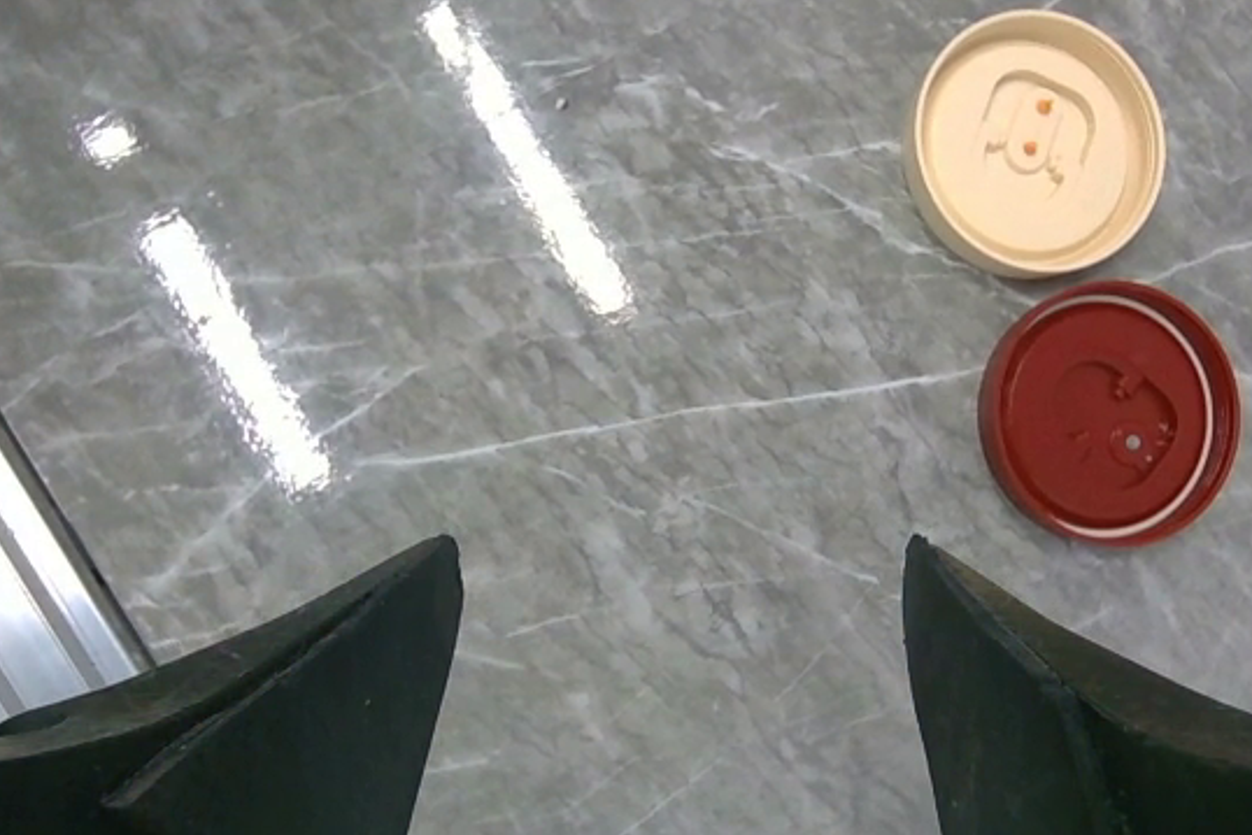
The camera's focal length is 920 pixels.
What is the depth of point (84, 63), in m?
0.36
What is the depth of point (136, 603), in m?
0.36
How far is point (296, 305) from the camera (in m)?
0.37
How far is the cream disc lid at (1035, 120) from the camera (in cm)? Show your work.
Physical span ~ 12.0 cm
Opposite edges: (1035, 12), (1035, 277)
Apparent span = 277 - 12 = 265 px
Distance = focal length * physical span / apparent span = 920 * 12.0 / 265 = 41.7 cm
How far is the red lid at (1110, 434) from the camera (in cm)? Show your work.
Physical span ~ 11.7 cm
Opposite edges: (1110, 282), (1110, 545)
Apparent span = 545 - 282 = 263 px
Distance = focal length * physical span / apparent span = 920 * 11.7 / 263 = 40.9 cm
